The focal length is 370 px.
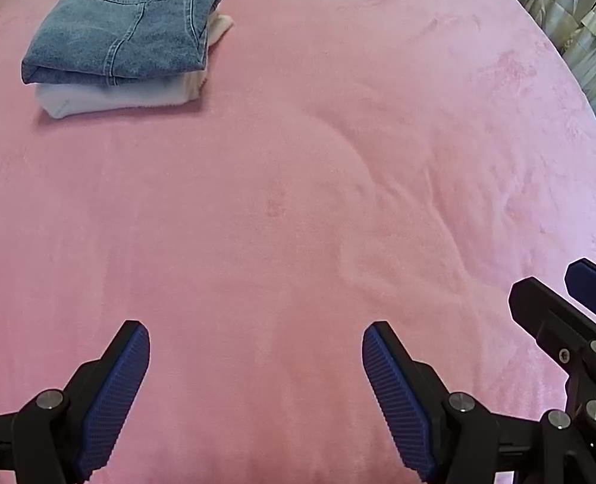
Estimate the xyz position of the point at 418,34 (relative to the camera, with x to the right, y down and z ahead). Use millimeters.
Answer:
(236, -380, 581)

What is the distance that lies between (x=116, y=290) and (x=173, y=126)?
226 mm

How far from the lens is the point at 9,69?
0.52 m

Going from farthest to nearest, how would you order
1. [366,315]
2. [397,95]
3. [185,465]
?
[397,95] > [366,315] > [185,465]

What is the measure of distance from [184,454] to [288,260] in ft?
0.75

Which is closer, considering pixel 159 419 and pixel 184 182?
pixel 159 419

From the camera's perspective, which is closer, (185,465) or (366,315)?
(185,465)

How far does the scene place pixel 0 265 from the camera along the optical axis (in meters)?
0.36

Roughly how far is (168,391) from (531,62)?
0.85 m

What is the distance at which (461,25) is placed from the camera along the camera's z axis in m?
0.61

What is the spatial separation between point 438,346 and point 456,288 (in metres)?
0.07

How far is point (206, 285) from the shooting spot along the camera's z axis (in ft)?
1.22

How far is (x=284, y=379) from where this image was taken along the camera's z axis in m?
0.34

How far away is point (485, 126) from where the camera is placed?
1.631 ft

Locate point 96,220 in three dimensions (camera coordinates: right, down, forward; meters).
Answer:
(-0.238, -0.025, 0.389)

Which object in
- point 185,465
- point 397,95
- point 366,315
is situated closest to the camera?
point 185,465

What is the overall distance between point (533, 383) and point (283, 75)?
1.741 ft

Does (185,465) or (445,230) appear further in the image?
(445,230)

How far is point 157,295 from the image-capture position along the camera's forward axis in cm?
36.3

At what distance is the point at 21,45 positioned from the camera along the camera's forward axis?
0.55 m

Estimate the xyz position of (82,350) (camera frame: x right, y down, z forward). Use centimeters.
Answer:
(-22.5, 11.8, 33.0)

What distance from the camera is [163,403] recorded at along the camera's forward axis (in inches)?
12.62

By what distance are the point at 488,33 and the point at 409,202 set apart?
0.51m
